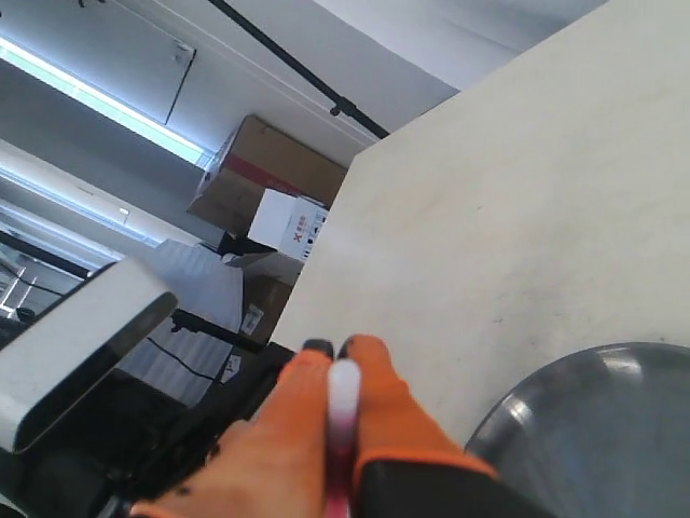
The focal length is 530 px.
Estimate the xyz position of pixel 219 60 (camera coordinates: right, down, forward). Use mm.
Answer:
(-419, -641, 1851)

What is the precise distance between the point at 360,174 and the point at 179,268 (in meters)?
1.27

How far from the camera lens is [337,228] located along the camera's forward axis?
96.5 centimetres

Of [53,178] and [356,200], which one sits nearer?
[356,200]

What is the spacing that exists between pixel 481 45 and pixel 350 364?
959mm

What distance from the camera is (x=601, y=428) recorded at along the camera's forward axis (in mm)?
320

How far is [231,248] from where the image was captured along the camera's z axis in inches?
96.00

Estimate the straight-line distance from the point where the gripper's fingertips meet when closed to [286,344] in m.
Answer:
0.78

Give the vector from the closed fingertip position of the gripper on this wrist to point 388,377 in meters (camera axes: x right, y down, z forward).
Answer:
(0.009, -0.008, -0.024)

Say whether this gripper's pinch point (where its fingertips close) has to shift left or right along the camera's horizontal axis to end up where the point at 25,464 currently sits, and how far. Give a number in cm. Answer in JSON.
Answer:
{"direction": "left", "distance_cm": 11.8}

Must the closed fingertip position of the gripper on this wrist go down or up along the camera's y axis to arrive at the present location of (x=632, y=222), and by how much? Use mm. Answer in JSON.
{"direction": "up", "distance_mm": 49}

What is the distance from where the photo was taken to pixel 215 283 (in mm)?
2028

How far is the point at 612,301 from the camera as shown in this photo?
0.36m

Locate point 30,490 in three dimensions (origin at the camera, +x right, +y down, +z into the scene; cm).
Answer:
(-11.6, 9.2, 20.3)

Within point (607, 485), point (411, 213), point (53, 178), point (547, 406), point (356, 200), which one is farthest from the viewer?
point (53, 178)

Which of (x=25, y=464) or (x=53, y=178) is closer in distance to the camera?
(x=25, y=464)

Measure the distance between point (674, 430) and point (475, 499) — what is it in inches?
11.15

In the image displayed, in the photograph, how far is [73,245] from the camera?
412.4 centimetres

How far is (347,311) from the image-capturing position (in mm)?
738

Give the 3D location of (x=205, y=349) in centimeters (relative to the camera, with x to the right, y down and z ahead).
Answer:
(-47.9, 36.7, 189.8)

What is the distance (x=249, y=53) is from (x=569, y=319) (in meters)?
1.57

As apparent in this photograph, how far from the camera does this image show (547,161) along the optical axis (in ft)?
1.69

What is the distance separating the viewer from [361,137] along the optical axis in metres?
1.90

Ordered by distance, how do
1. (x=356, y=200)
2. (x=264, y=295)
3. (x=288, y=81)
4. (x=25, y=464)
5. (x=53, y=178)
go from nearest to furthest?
1. (x=25, y=464)
2. (x=356, y=200)
3. (x=288, y=81)
4. (x=264, y=295)
5. (x=53, y=178)

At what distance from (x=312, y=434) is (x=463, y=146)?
0.66m

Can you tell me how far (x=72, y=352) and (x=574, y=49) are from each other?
1.917 ft

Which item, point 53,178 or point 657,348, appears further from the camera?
point 53,178
